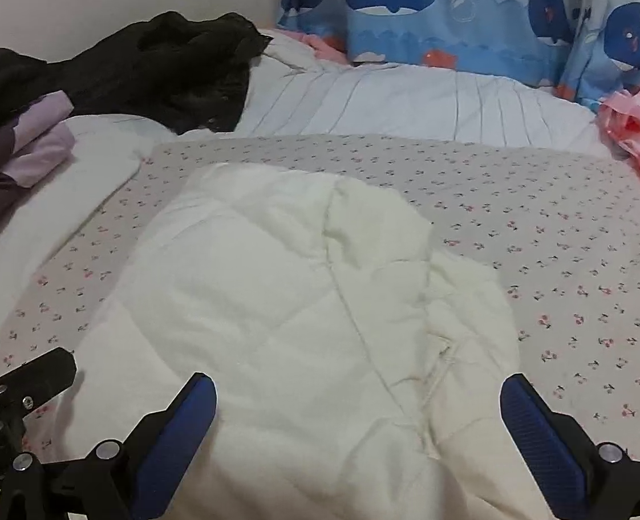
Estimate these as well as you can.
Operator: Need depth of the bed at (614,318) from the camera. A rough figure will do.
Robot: 0.28 meters.
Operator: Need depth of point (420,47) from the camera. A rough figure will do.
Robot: 0.85 meters.
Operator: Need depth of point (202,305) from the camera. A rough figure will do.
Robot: 0.17 meters.
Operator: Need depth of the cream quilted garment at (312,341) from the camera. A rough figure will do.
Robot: 0.16 meters.
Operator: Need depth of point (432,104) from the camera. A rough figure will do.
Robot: 0.70 meters.
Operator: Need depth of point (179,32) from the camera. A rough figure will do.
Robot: 0.64 meters.
